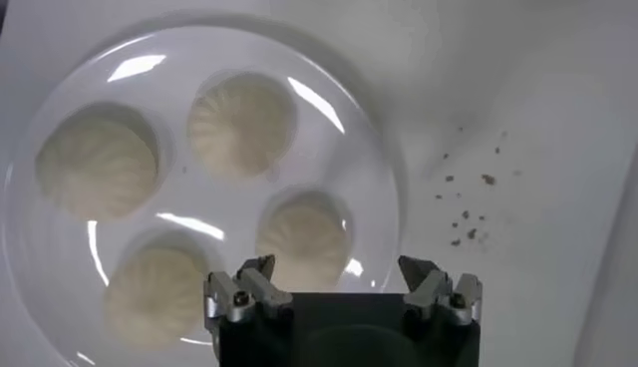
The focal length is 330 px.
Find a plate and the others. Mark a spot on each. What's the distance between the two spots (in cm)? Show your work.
Plate: pixel (385, 170), depth ≈ 28.6 cm
Others: pixel (242, 125), depth ≈ 27.1 cm
Difference in the image plane ≈ 12.7 cm
Depth difference = 28.6 - 27.1 = 1.5 cm
Straight-line distance = √(difference in the image plane² + depth difference²) = √(12.7² + 1.5²) = 12.8 cm
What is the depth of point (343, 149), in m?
0.291
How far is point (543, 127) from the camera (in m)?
0.327
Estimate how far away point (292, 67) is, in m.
0.271
